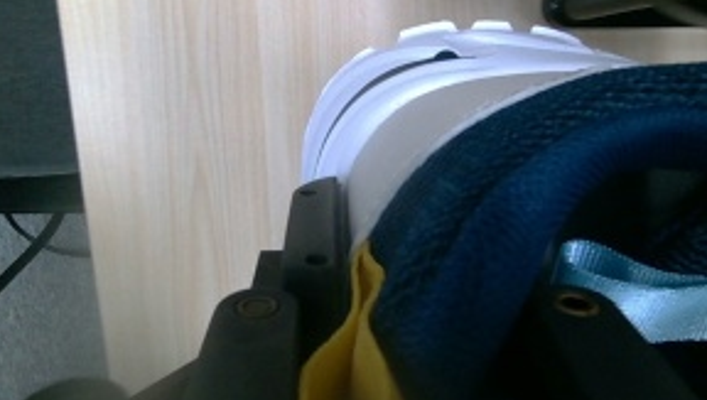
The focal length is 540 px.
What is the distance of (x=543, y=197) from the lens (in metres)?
0.071

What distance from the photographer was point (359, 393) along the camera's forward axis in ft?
0.224

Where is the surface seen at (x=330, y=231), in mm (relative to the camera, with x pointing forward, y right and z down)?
(90, -4, 5)

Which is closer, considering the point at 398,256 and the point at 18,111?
the point at 398,256

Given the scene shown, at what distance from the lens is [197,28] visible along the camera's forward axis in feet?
0.923

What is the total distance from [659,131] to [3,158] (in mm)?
438

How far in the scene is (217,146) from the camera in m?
0.296

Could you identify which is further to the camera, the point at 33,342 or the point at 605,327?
the point at 33,342

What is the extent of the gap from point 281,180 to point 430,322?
23.8 cm

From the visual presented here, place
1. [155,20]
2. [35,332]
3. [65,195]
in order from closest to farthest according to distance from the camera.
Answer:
[155,20]
[65,195]
[35,332]

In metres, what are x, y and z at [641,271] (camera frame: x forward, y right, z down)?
(0.088, 0.047, 0.011)

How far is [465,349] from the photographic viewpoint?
0.071m

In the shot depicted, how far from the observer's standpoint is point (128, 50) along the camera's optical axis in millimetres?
284

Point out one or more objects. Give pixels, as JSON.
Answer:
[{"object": "sneaker", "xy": [455, 119]}]

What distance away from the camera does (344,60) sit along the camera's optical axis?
0.940ft

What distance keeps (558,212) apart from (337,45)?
0.759 ft

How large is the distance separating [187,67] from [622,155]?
0.845 ft

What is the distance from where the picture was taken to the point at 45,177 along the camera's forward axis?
43.7 centimetres
